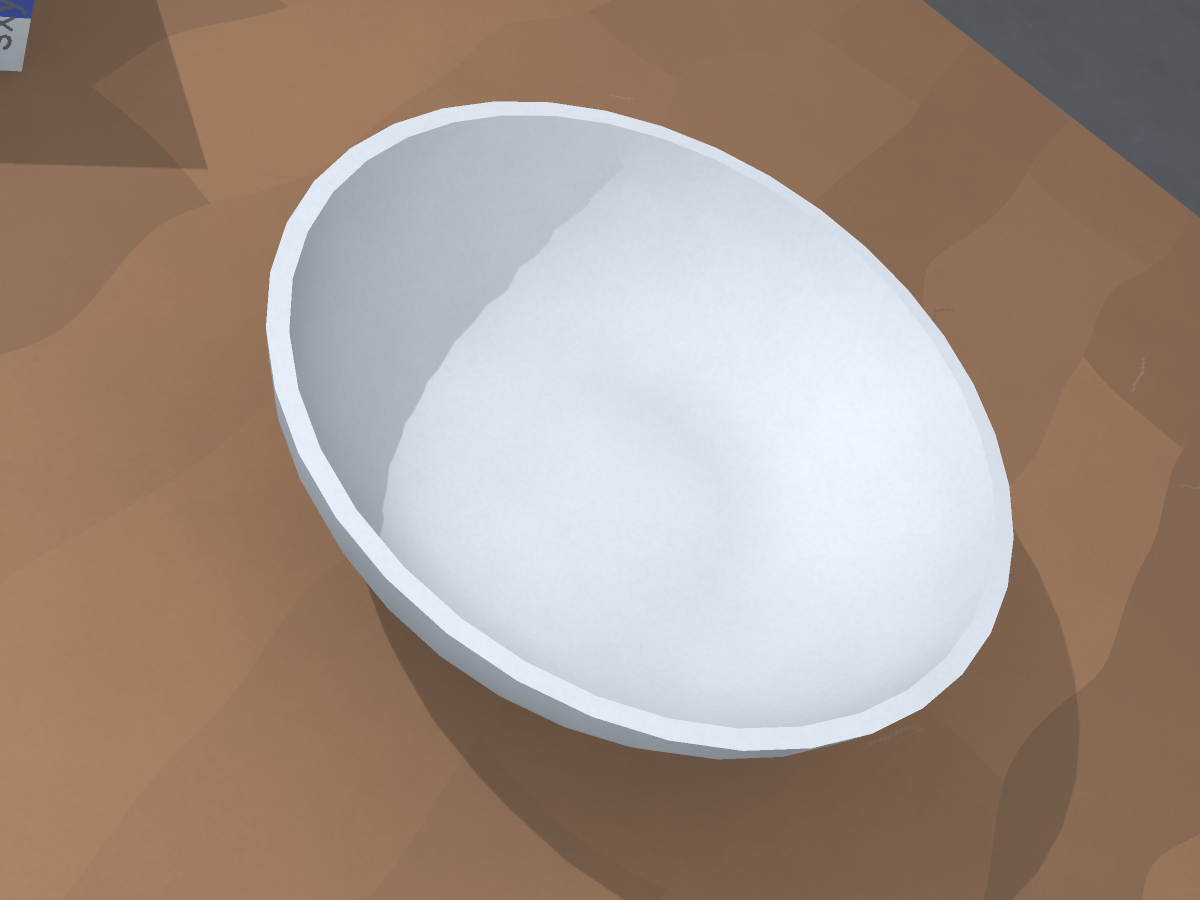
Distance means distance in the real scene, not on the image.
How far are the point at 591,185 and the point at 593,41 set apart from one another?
69mm

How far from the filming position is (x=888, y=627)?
9.54 inches

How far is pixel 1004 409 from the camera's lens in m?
0.309

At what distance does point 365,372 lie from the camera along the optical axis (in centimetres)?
24.3

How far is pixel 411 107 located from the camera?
29.5 cm

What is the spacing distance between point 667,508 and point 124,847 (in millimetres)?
96

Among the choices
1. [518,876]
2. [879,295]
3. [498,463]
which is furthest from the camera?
[879,295]

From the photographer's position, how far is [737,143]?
326 mm

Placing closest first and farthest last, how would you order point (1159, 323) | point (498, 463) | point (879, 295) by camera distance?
point (498, 463) < point (879, 295) < point (1159, 323)

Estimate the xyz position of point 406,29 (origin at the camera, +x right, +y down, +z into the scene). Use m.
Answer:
(-0.035, -0.077, 0.307)

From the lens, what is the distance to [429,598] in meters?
0.197

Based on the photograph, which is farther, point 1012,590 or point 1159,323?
point 1159,323

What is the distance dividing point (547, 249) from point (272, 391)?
5.2 cm

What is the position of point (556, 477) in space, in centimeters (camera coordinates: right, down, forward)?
(-0.7, 0.4, 25.1)

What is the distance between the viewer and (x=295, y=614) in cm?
22.4

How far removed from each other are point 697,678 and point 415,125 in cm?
9.0

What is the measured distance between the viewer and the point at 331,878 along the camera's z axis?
0.203 metres

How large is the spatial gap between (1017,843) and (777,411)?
0.251ft

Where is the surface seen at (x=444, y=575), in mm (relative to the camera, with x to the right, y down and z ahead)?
(-21, 17, 230)

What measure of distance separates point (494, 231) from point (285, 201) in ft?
0.114

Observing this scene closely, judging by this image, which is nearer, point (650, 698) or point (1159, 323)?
point (650, 698)

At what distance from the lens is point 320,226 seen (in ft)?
0.755

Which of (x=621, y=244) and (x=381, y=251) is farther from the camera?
(x=621, y=244)
